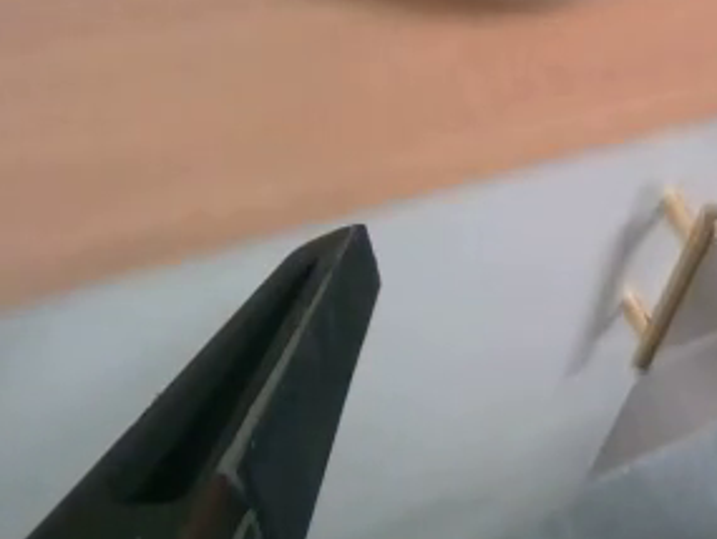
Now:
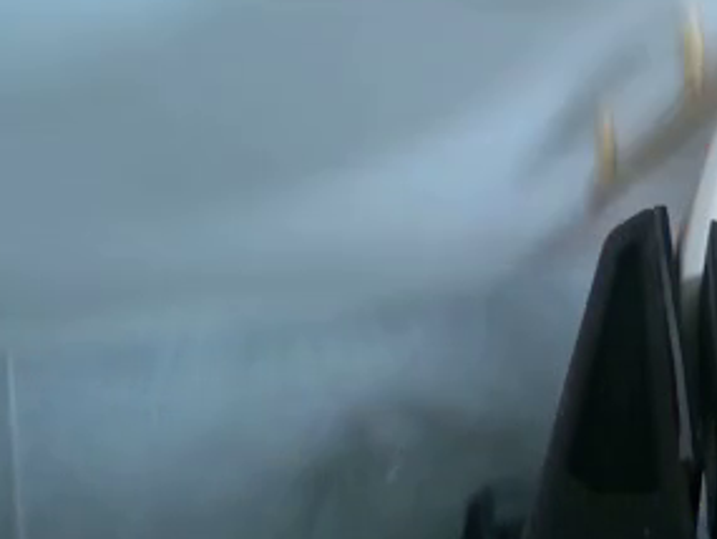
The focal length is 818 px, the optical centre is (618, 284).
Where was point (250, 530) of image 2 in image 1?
out of view
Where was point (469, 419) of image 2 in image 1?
out of view
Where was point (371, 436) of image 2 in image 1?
out of view
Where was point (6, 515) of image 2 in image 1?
out of view
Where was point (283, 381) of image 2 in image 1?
out of view
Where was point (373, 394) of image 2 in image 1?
out of view
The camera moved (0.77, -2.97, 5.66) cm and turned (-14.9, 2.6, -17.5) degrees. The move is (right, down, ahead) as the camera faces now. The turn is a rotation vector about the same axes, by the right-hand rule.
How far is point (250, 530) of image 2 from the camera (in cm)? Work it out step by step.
Same point in image 1: out of view, so can't triangulate
Estimated depth ≈ 79.1 cm
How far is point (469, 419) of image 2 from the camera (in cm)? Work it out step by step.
Same point in image 1: out of view, so can't triangulate
Estimated depth ≈ 88.4 cm
